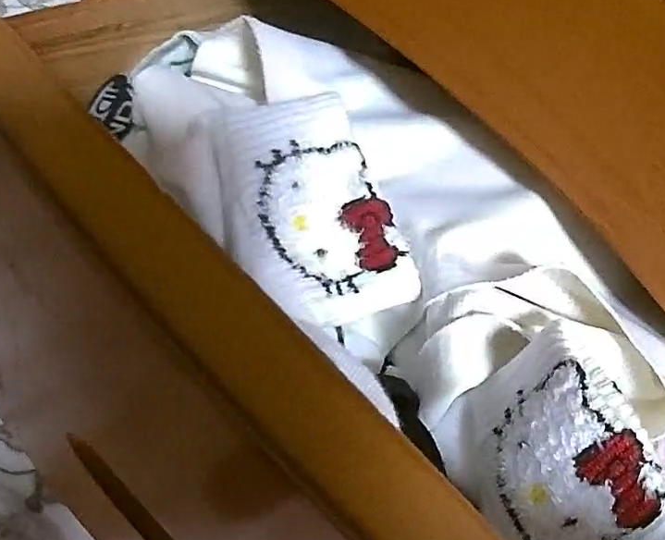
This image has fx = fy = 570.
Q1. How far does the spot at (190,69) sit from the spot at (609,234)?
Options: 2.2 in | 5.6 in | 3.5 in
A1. 5.6 in

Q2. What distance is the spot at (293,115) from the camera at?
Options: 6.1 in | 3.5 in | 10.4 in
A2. 6.1 in

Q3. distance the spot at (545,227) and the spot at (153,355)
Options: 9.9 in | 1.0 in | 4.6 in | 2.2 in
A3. 4.6 in

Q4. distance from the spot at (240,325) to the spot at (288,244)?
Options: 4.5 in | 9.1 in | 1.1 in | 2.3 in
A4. 2.3 in

